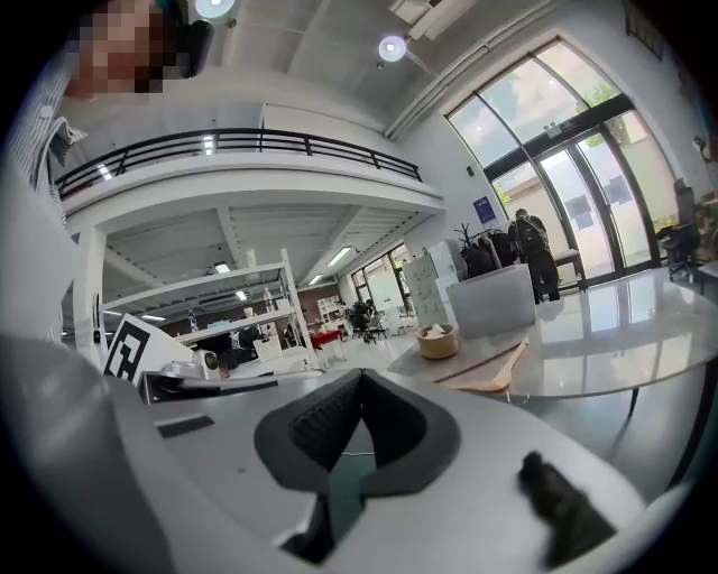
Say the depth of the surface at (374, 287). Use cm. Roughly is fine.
572
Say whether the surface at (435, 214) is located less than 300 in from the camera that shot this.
yep
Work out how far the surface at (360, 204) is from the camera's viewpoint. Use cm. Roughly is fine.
237
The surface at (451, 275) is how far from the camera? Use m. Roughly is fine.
3.08
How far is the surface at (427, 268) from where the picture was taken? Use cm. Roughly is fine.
354
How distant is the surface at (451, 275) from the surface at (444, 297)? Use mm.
494
